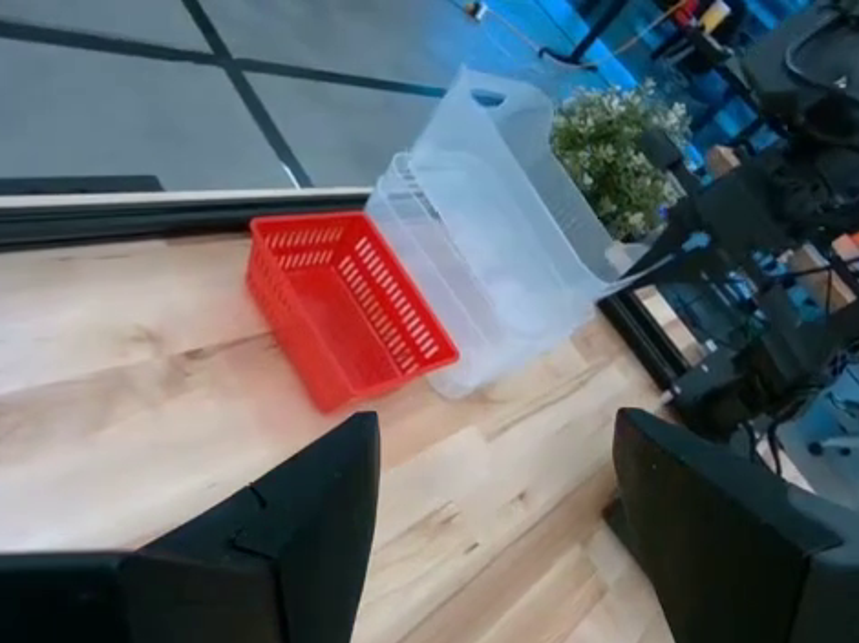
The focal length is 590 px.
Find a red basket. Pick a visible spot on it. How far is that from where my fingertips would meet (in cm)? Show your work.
Where the fingertips would meet: pixel (497, 438), depth ≈ 11.0 cm
Red basket: pixel (360, 337), depth ≈ 49.9 cm
Forward = object depth - fingertip depth = 49.9 - 11.0 = 38.9 cm
Right of the fingertips ≈ -7.9 cm
Down from the fingertips ≈ -1.7 cm
Total distance = sqrt(forward^2 + right^2 + down^2) = sqrt(38.9^2 + (-7.9)^2 + (-1.7)^2) = 39.7 cm
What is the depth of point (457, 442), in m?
0.500
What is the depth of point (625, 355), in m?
0.757
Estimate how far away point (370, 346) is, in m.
0.497
